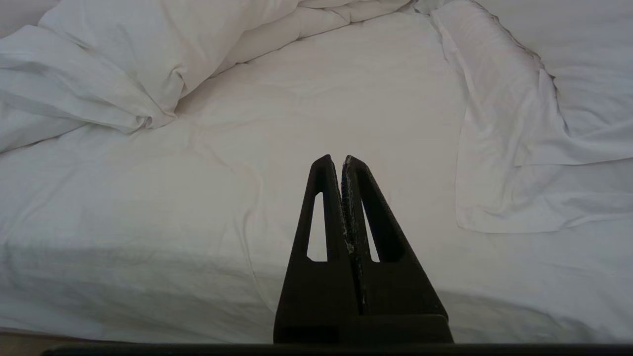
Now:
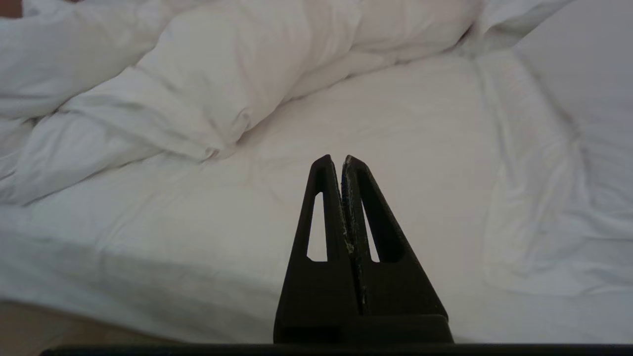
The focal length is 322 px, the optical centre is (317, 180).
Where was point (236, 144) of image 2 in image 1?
[174, 111]
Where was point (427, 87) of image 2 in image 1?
[383, 43]
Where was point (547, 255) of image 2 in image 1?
[523, 192]
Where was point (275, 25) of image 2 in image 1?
out of view
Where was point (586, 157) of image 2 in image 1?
[554, 85]
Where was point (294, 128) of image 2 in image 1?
[241, 91]
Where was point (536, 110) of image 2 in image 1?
[497, 49]
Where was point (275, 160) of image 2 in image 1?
[220, 125]
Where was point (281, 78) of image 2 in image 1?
[218, 33]
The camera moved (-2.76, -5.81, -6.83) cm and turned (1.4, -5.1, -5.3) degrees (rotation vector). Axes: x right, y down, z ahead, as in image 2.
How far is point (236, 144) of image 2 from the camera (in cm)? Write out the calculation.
Match in image 1: (174, 111)
Lens distortion: small
Corrected for the turn = (174, 111) rotated by (-1.4, 5.1, 5.3) degrees = (214, 110)
Shift in y = 110 - 144 = -34 px
Pixels from centre = 110 - 180 = -70 px
Depth = (focal length × move down - pixels from centre × move ahead) / shift = (322 × (-5.81) - (-70) × (-6.83)) / (-34) = (-1870.82 - 478.1) / (-34) = -2348.92 / (-34) = 69.1 cm
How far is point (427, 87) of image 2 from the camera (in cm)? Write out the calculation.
Match in image 1: (383, 43)
Lens distortion: small
Corrected for the turn = (383, 43) rotated by (-1.4, 5.1, 5.3) degrees = (425, 57)
Shift in y = 57 - 87 = -30 px
Pixels from centre = 57 - 180 = -123 px
Depth = (focal length × move down - pixels from centre × move ahead) / shift = (322 × (-5.81) - (-123) × (-6.83)) / (-30) = (-1870.82 - 840.09) / (-30) = -2710.91 / (-30) = 90.4 cm
